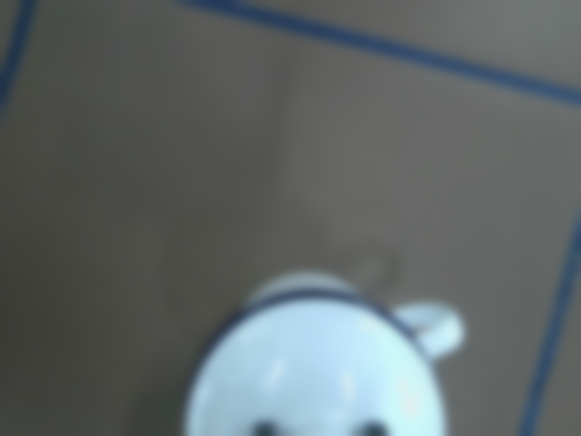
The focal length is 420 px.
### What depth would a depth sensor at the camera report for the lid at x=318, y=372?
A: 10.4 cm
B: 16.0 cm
B

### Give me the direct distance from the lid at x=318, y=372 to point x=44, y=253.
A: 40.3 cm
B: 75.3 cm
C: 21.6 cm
C

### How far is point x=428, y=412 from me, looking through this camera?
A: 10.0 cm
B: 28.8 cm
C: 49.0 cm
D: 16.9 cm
D

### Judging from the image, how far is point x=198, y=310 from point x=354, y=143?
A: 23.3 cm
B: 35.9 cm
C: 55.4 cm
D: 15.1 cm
D

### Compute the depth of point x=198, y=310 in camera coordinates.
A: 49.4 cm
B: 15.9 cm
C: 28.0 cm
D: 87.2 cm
C

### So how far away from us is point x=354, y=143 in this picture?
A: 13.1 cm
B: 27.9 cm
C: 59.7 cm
B

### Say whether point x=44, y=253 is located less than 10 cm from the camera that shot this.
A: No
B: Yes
A

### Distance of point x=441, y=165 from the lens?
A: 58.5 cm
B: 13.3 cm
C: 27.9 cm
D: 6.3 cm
C

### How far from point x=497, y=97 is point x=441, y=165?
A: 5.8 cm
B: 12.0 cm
A

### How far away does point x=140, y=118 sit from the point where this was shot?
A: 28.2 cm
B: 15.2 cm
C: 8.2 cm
A

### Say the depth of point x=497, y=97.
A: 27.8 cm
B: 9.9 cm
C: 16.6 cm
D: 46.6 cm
A

